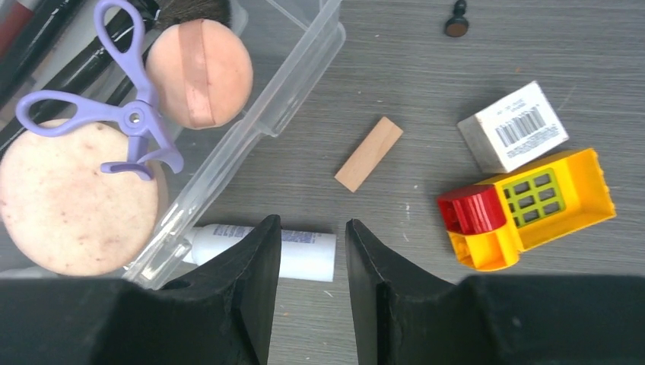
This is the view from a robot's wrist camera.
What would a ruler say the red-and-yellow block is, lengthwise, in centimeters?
Around 14.0 cm, longest side.

